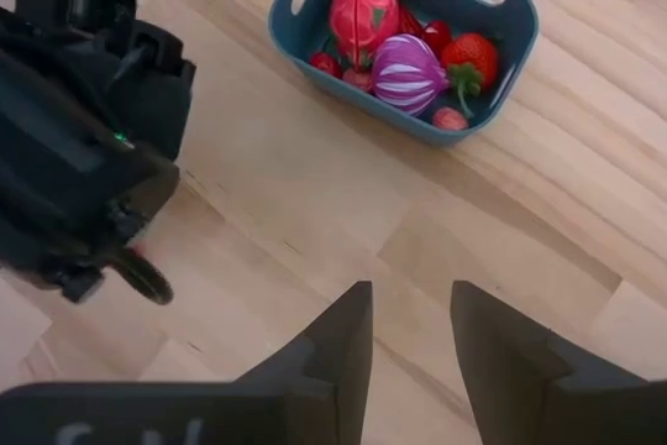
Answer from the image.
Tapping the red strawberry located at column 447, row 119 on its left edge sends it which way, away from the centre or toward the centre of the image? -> Away from the centre.
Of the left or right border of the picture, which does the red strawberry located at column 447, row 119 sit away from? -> Left.
